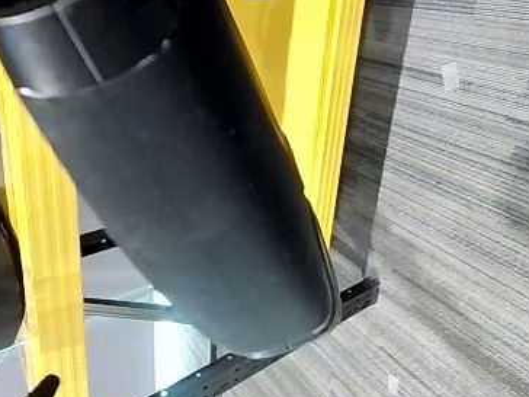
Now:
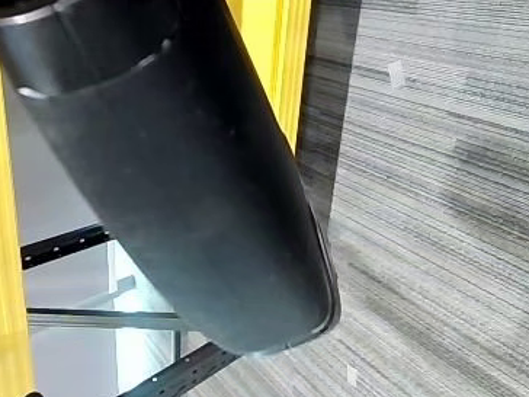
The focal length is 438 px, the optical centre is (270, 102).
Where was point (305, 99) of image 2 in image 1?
[353, 101]
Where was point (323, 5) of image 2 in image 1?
[374, 4]
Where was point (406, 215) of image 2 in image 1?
[456, 223]
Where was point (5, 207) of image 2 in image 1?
[67, 197]
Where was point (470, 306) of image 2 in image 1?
[524, 320]
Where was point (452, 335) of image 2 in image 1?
[503, 349]
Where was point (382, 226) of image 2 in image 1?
[430, 232]
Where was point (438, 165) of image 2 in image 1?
[493, 172]
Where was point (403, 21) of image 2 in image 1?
[458, 21]
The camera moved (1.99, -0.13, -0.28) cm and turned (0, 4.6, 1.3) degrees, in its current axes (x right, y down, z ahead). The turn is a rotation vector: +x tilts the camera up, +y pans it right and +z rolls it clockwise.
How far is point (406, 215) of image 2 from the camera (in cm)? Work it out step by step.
In image 1: (456, 223)
Lens distortion: small
Without the rotation = (456, 223) rotated by (0, -4.6, -1.3) degrees = (418, 216)
Disparity in x = 418 - 406 = 12 px
Pixels from centre = 418 - 270 = 148 px
Depth = (focal length · move right - pixels from centre · move ahead) / disparity = (438 · 1.99 - 148 · (-0.28)) / 12 = (871.62 - (-41.44)) / 12 = 913.06 / 12 = 76.1 cm
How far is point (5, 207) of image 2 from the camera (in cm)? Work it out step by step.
In image 1: (67, 197)
Lens distortion: small
Without the rotation = (67, 197) rotated by (0, -4.6, -1.3) degrees = (25, 206)
Disparity in x = 25 - 5 = 20 px
Pixels from centre = 25 - 270 = -245 px
Depth = (focal length · move right - pixels from centre · move ahead) / disparity = (438 · 1.99 - (-245) · (-0.28)) / 20 = (871.62 - 68.6) / 20 = 803.02 / 20 = 40.2 cm
